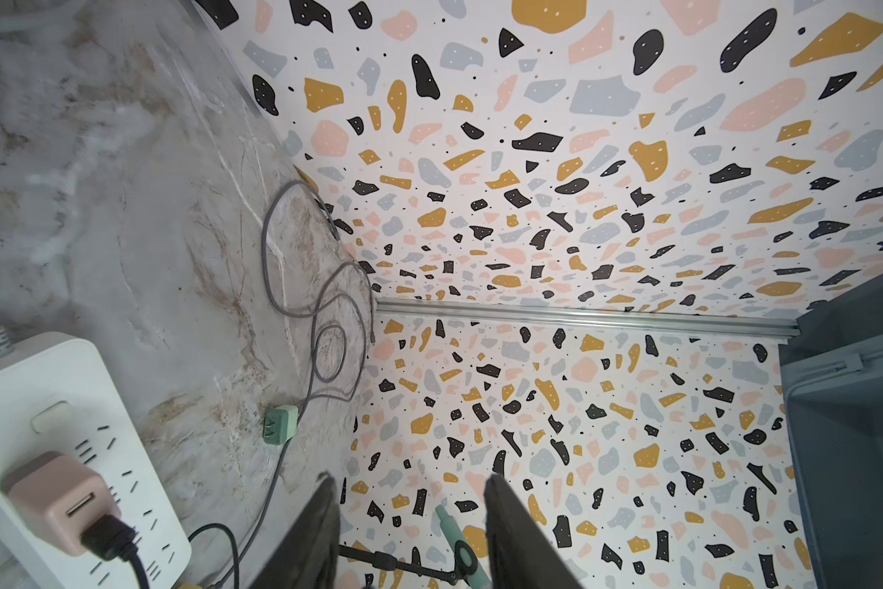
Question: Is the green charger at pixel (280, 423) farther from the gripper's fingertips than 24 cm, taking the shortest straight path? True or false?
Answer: true

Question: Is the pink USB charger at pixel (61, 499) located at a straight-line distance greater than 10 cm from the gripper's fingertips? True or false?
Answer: true

